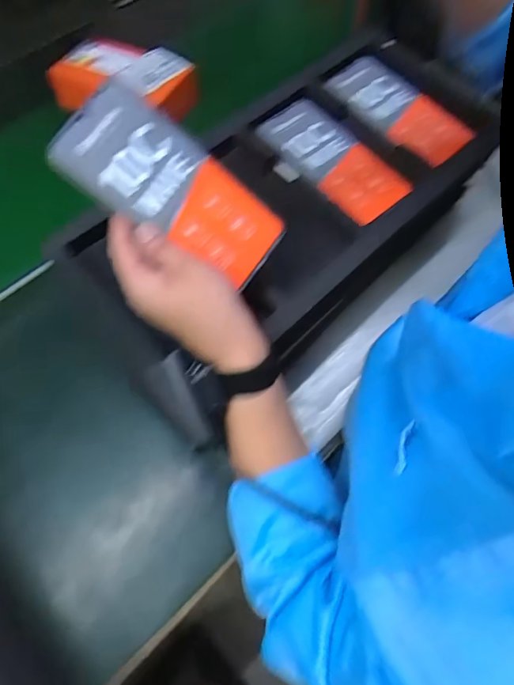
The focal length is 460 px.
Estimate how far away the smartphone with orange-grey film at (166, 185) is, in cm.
35.6
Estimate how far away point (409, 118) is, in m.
0.516
